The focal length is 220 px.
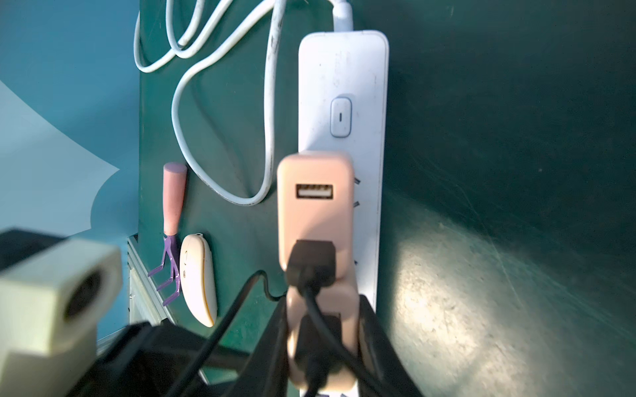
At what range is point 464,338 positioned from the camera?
11.9cm

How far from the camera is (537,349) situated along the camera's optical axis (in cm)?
10.2

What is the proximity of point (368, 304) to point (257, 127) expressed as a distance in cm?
16.7

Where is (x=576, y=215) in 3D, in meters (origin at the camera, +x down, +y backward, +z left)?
(0.011, -0.090, -0.104)

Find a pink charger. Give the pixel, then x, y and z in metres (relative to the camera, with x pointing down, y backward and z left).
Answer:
[347, 302], at (0.034, -0.071, -0.009)

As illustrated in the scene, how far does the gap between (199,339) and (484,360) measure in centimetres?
15.5

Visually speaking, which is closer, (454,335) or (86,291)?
(86,291)

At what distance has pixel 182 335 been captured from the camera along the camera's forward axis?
5.15 inches

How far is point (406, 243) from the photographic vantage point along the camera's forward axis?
0.131 meters

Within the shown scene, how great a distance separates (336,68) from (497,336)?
14.3cm

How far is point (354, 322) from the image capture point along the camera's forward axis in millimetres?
71

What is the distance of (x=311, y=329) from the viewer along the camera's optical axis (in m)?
0.066

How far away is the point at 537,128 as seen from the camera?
0.308 ft

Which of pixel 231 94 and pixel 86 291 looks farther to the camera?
pixel 231 94

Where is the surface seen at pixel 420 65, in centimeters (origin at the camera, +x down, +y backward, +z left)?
(-5.9, -11.6, -5.4)

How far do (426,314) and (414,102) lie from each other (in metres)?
0.112

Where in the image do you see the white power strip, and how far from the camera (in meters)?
[344, 85], 0.100 meters

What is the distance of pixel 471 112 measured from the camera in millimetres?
106

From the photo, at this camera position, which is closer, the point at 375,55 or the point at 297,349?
the point at 297,349
